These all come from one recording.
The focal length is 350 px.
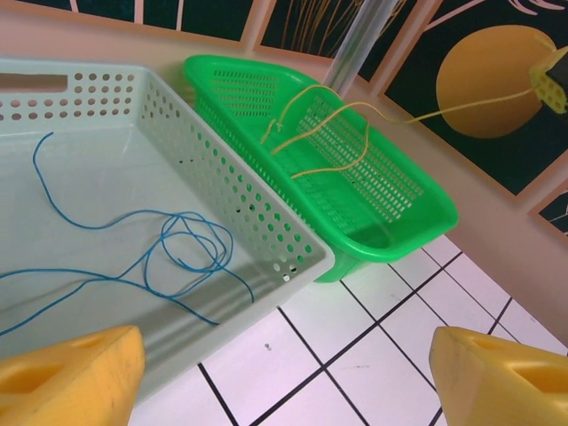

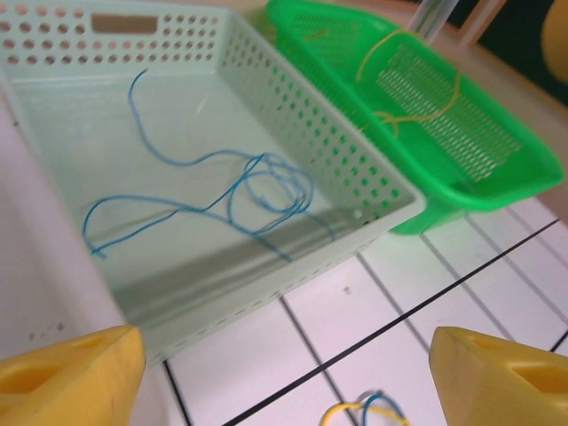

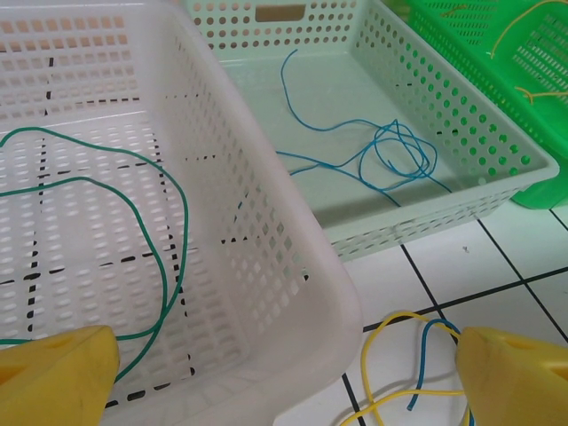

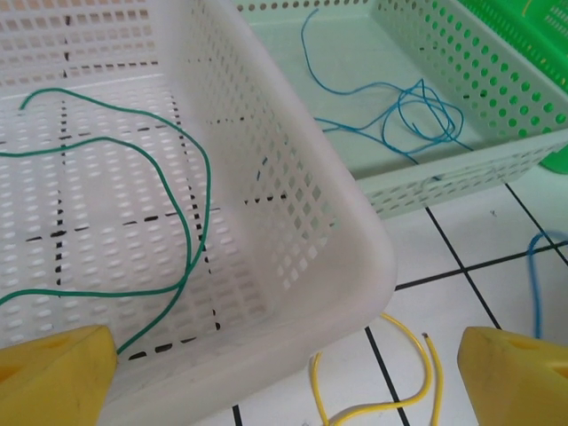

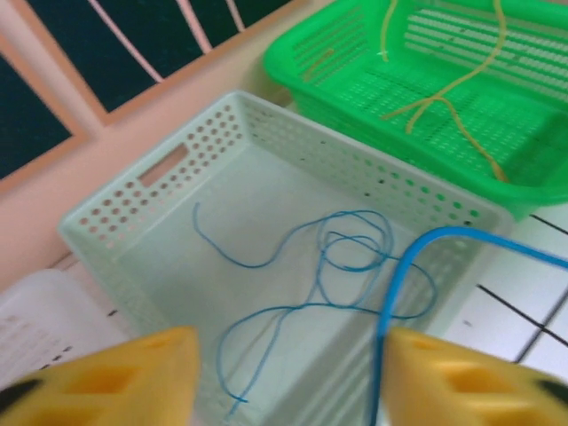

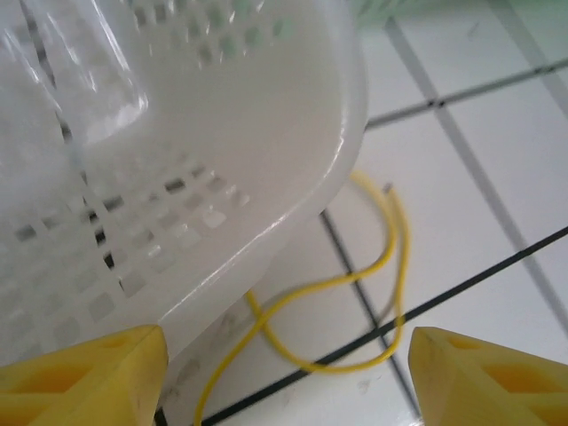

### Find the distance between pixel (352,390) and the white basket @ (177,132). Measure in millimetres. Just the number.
141

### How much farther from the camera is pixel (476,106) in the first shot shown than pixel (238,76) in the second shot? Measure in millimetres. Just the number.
162

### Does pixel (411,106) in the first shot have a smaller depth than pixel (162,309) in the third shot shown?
No.

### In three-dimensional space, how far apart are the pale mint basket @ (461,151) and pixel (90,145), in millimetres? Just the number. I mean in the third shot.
376

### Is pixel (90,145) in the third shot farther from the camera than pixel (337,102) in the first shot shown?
No.

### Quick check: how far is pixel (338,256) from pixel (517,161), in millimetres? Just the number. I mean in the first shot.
429

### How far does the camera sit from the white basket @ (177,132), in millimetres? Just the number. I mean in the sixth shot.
164

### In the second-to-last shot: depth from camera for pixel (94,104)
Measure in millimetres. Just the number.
380

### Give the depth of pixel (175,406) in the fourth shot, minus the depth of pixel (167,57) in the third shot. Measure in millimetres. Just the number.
-214

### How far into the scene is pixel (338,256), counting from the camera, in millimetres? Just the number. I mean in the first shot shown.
332

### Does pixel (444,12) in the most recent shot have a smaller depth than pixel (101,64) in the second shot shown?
Yes.

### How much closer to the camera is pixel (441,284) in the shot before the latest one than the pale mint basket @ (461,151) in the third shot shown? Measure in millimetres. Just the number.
56

